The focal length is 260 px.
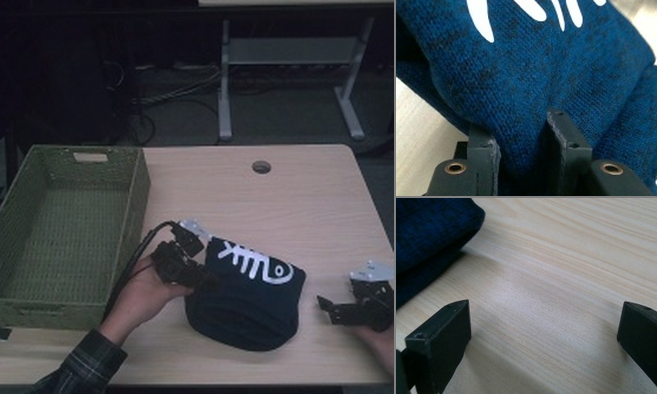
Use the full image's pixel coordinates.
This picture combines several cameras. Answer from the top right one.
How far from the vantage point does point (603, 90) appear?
0.158m

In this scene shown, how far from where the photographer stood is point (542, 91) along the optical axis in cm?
10.0

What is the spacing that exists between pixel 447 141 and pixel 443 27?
0.382 ft

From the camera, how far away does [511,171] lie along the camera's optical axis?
0.092m

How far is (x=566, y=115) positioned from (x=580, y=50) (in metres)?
0.067

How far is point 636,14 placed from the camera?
11.05 inches

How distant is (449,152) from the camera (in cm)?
17.1

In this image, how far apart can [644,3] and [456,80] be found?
0.898ft

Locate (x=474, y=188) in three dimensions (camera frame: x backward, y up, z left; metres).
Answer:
(-0.061, -0.022, 0.013)

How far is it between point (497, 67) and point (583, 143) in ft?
0.118

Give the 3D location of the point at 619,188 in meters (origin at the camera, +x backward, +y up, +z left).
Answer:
(-0.066, -0.023, -0.023)

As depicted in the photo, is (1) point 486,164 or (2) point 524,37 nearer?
(1) point 486,164

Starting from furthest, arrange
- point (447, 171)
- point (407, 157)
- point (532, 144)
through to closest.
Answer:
point (407, 157) > point (532, 144) > point (447, 171)

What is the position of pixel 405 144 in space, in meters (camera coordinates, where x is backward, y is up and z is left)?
(-0.163, -0.031, 0.081)

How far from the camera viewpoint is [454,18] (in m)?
0.076

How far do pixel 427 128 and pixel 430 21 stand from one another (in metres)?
0.116

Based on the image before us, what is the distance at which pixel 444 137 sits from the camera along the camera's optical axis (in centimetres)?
17.4

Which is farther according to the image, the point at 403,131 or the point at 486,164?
the point at 403,131

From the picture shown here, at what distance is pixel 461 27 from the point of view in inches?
3.02

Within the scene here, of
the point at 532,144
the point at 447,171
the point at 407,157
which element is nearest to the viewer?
the point at 447,171

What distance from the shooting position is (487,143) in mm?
78

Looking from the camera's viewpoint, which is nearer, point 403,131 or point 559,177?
point 559,177

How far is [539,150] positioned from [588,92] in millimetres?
67
